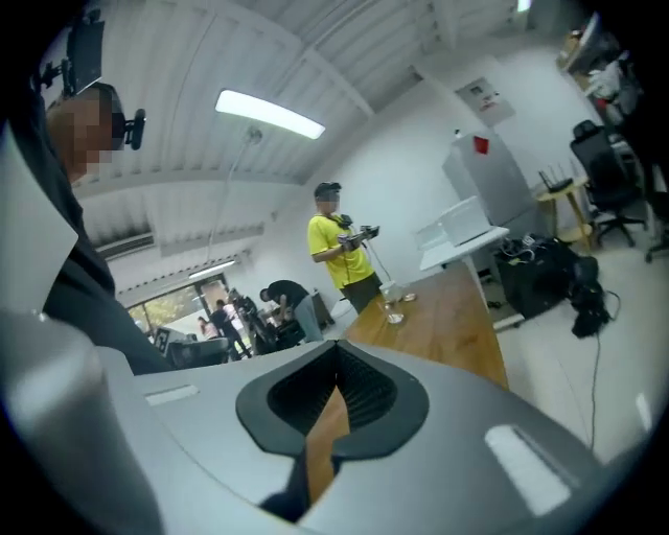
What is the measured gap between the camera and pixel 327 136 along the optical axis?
6.871 ft

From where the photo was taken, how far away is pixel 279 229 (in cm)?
356.4

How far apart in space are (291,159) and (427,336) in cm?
284.3

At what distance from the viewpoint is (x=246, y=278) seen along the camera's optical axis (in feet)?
15.32

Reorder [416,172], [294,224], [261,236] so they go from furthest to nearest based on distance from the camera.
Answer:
[261,236]
[294,224]
[416,172]

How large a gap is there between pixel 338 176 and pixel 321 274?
1.85 m

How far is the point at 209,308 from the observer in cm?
379.9

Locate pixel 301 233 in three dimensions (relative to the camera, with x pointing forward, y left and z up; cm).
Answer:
(318.1, 70.6, 60.1)

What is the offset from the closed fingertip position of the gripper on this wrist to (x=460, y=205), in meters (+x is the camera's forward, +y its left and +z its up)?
(0.745, -0.834, 0.433)

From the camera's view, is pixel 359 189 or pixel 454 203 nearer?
pixel 454 203

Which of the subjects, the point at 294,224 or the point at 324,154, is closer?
the point at 324,154

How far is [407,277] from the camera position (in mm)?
2179

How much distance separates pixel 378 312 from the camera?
75.4 centimetres

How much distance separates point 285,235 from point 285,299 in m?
1.88

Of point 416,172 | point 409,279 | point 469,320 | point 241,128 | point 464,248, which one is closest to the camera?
point 469,320

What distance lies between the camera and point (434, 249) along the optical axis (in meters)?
1.30

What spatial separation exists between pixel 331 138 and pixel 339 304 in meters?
2.76

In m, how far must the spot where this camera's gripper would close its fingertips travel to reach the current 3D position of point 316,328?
2.19

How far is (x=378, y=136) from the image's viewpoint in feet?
6.04

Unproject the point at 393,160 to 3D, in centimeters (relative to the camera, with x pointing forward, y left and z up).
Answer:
(184.0, -77.9, 138.0)

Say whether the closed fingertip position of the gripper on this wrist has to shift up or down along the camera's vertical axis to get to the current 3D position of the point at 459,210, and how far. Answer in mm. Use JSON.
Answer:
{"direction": "up", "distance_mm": 400}

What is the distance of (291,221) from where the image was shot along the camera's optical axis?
10.732 feet

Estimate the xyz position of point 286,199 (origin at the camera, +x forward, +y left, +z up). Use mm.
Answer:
(3180, 1052, 1370)

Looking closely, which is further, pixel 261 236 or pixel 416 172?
pixel 261 236

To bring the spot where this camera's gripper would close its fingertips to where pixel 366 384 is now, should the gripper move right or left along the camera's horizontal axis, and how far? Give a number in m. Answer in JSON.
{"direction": "right", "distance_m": 0.025}

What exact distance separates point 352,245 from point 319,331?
155.9cm

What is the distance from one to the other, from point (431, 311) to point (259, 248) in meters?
4.62
